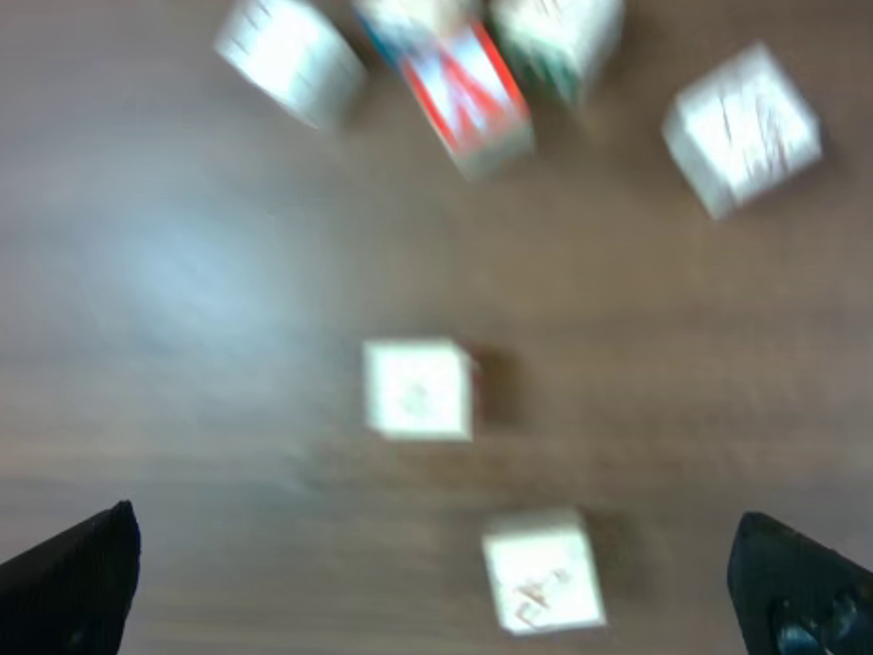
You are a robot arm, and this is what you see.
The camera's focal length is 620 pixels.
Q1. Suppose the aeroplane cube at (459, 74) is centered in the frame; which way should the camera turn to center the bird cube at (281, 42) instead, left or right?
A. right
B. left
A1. B

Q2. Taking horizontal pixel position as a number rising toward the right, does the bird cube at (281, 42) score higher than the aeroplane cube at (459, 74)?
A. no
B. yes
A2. A

